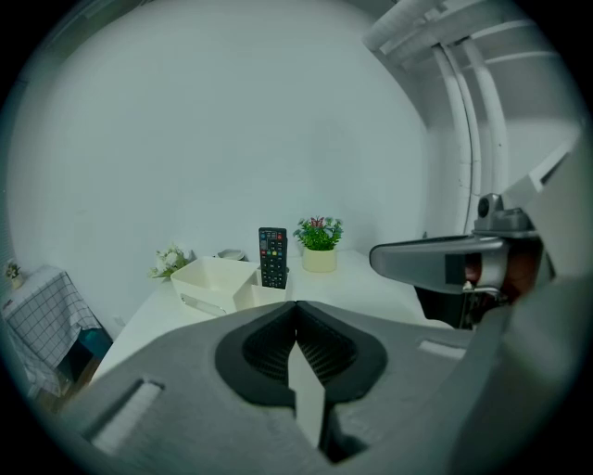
range to the surface at (369,213) (centimeters): 63
range to the surface at (378,257) (centimeters): 11
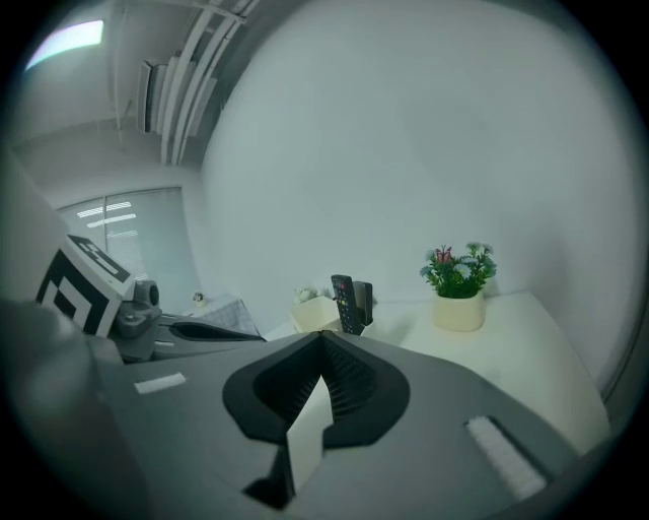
range to the surface at (306,131) (centimeters): 53
range to the surface at (336,320) (centimeters): 30
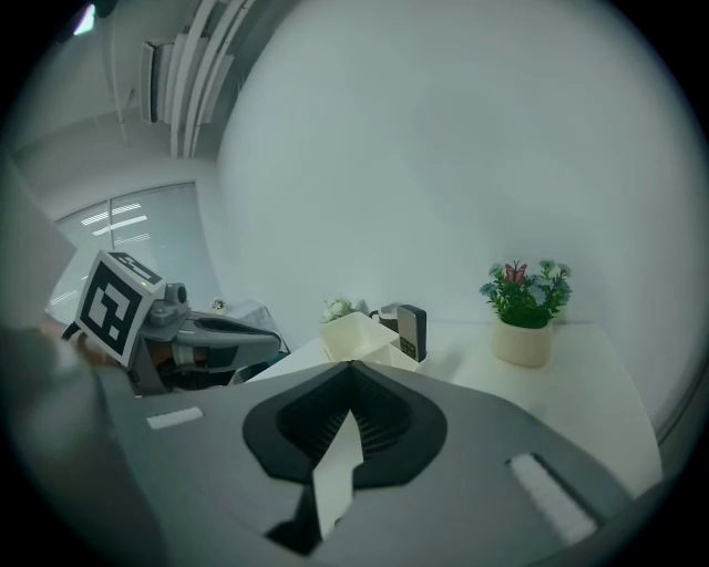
range to the surface at (244,296) (centimeters): 181
range to the surface at (491,375) (centimeters): 23
